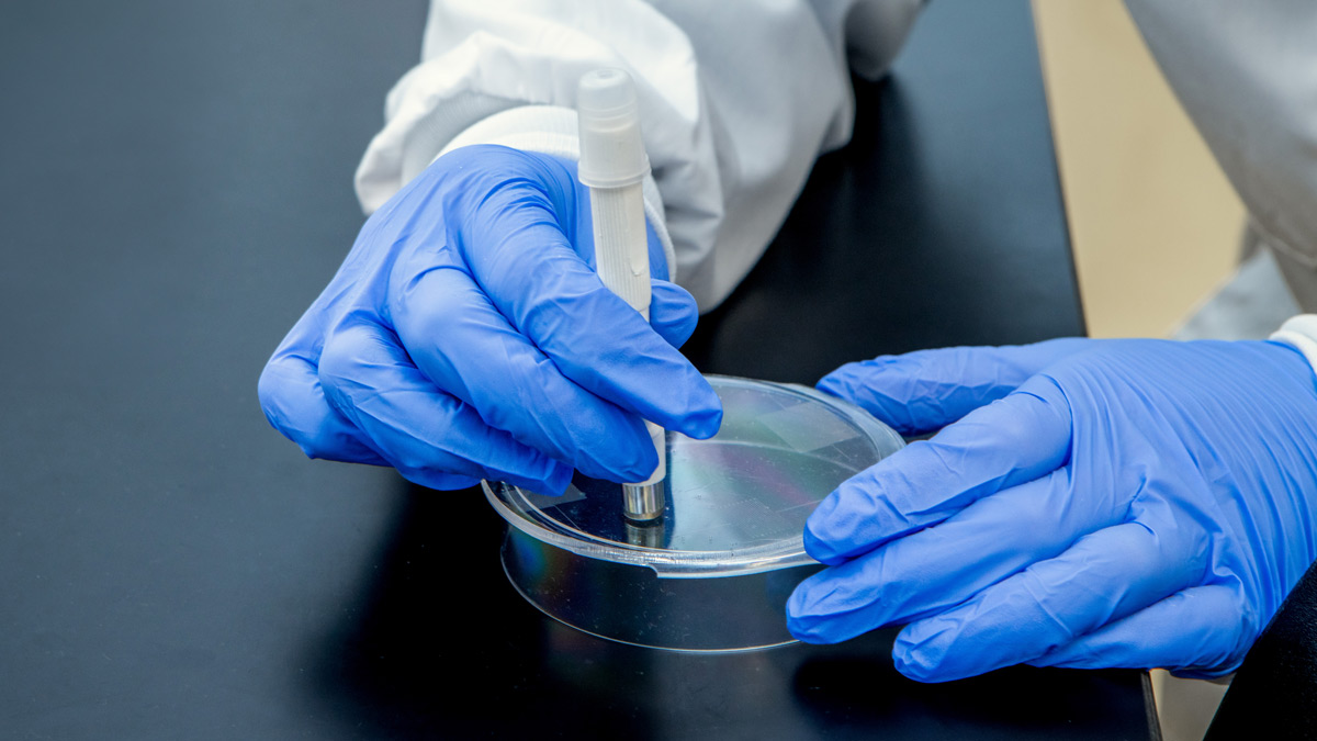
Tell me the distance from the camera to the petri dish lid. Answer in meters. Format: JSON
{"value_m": 0.388}
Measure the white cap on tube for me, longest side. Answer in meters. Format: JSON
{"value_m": 0.027}
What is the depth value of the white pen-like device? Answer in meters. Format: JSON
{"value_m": 0.347}
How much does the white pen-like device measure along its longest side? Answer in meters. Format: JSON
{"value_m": 0.106}
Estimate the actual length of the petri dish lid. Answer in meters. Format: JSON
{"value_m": 0.101}
